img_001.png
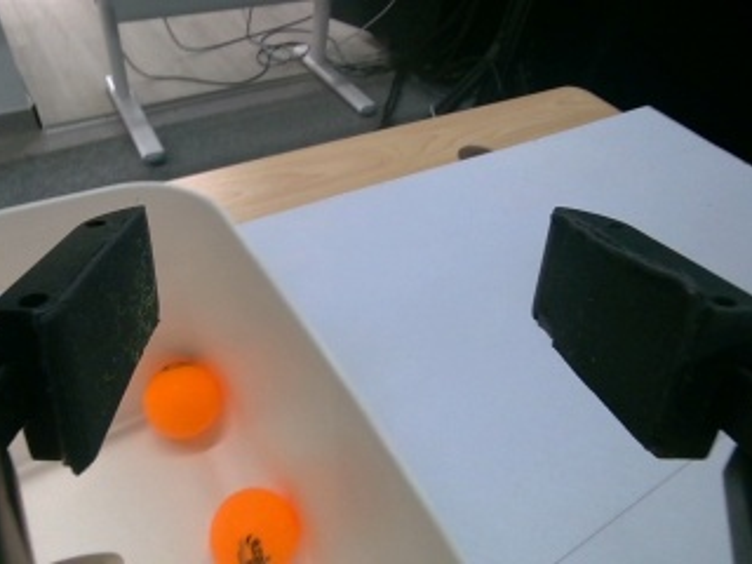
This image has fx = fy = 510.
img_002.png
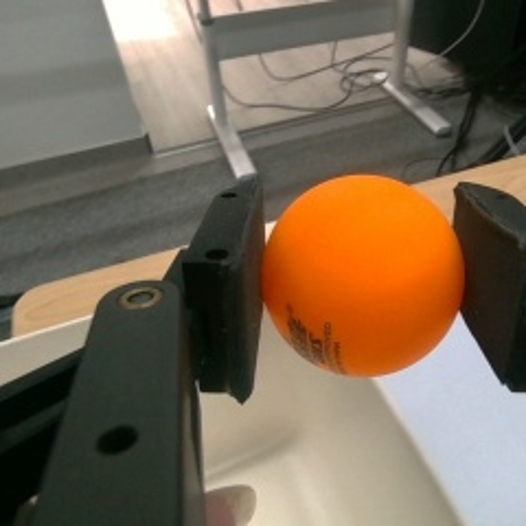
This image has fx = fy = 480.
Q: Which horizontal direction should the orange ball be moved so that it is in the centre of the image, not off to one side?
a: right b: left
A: b
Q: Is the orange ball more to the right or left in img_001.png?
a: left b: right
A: a
